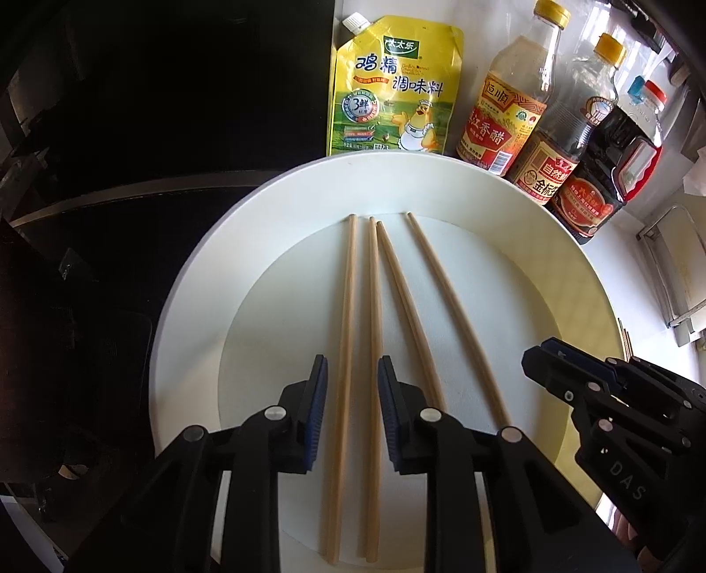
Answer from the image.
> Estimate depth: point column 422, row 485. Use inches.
Approximately 5.0 in.
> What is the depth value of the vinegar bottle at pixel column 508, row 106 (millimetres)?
Approximately 165 mm.
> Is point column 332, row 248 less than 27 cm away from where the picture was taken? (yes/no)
Yes.
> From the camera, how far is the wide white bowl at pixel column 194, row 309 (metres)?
Approximately 0.121 m.
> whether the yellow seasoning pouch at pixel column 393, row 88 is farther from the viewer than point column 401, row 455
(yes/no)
Yes.
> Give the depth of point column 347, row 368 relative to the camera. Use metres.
Approximately 0.152 m.
